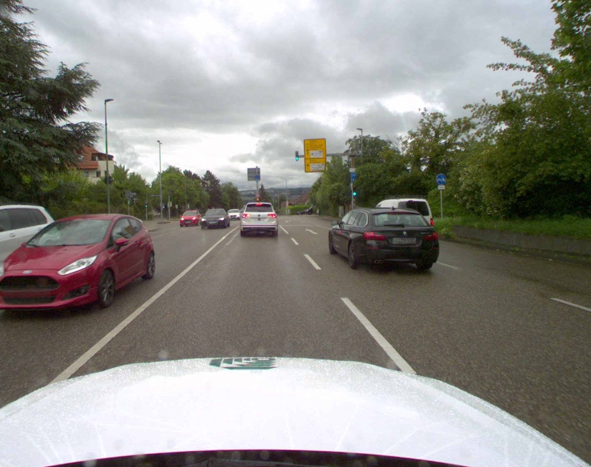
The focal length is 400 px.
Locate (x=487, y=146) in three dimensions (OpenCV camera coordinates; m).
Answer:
(6.57, -3.07, 15.11)

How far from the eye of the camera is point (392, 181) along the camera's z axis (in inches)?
1387

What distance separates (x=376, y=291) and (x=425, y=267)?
2.87 m

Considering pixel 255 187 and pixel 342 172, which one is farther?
pixel 255 187

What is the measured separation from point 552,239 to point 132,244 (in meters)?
12.1

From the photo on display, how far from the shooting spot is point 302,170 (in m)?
36.9

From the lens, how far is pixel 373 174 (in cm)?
3506

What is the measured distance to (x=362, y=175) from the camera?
35175 mm

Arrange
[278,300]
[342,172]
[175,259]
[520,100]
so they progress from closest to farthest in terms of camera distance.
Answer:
[278,300] → [175,259] → [520,100] → [342,172]

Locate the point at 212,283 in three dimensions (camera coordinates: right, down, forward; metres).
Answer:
(-1.71, 0.98, 7.95)

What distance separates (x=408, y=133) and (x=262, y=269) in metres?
28.7

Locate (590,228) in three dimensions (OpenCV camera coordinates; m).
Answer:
(7.62, -0.19, 11.97)

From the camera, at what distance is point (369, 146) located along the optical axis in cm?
4114

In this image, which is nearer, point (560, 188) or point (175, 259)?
point (175, 259)

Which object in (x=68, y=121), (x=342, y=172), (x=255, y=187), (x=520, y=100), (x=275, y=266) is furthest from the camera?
(x=255, y=187)

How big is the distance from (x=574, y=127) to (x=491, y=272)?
20.6 feet

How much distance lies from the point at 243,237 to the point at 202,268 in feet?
30.6

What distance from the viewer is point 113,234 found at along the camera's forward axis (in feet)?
26.2

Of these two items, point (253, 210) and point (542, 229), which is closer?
point (542, 229)

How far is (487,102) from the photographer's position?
47.4 ft

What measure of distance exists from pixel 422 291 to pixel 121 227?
5.82m

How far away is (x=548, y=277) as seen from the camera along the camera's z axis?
9.22 meters

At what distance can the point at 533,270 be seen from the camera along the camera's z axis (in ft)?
34.1
